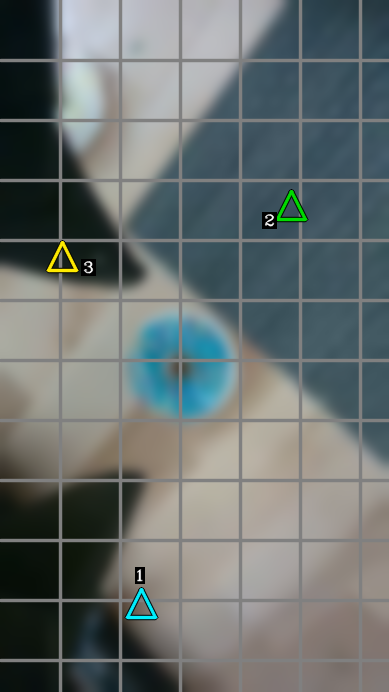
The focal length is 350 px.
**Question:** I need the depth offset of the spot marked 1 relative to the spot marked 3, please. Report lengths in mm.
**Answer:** 98 mm

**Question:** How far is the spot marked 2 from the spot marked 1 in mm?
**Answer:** 202 mm

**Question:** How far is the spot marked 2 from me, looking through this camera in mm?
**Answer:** 146 mm

